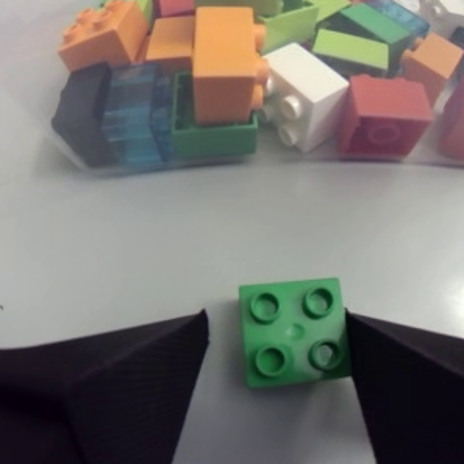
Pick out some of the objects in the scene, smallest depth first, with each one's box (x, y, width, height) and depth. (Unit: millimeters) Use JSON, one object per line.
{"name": "green toy block", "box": [327, 3, 89, 69], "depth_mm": 79}
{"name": "orange toy block", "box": [145, 16, 50, 59], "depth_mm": 83}
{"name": "orange toy block", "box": [400, 33, 64, 72], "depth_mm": 91}
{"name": "green toy block", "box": [311, 30, 78, 48], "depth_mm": 92}
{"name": "orange toy block", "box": [192, 6, 77, 119], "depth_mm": 97}
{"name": "green toy block", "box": [239, 278, 111, 109], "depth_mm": 103}
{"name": "white toy block", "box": [262, 44, 86, 109], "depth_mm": 112}
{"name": "red toy block", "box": [337, 75, 96, 84], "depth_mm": 120}
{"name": "green toy block", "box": [172, 72, 86, 87], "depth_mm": 126}

